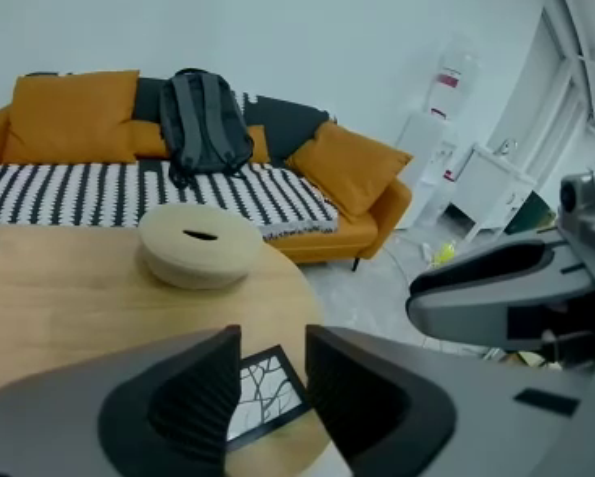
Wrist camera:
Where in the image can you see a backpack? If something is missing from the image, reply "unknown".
(203, 120)

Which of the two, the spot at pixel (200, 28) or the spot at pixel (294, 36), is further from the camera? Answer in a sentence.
Of the spot at pixel (200, 28) and the spot at pixel (294, 36), the one farther from the camera is the spot at pixel (294, 36).

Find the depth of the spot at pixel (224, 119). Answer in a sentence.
The spot at pixel (224, 119) sits 34.6 inches from the camera.

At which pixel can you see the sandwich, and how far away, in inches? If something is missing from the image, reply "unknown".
unknown

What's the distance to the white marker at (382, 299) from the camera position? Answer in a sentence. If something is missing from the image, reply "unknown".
unknown

